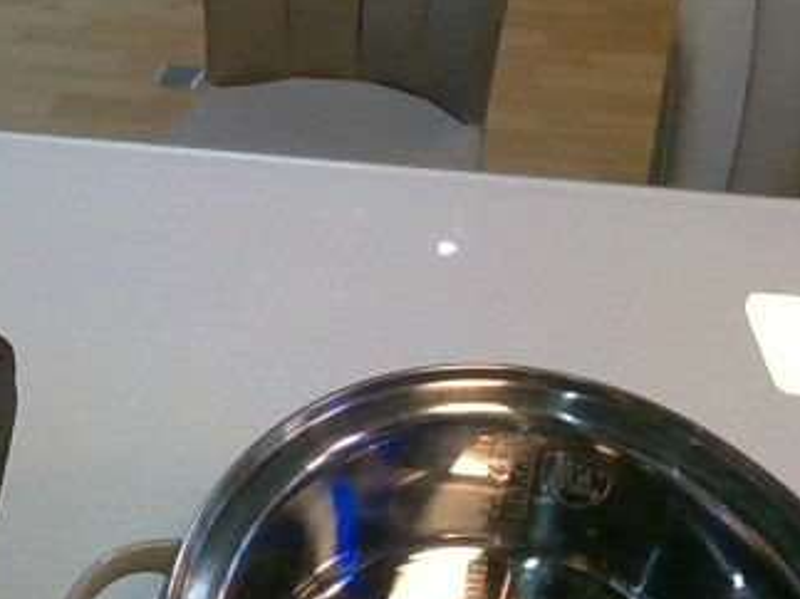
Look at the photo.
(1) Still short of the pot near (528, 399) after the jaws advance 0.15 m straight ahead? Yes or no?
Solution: Yes.
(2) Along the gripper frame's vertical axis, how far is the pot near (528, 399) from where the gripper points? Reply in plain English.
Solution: The up/down offset of the pot near (528, 399) from the tool axis, in the tool frame, is 214 mm down.
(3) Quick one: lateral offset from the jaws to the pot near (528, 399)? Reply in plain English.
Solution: The horizontal offset in the image from the tool tip to the pot near (528, 399) is 74 mm right.
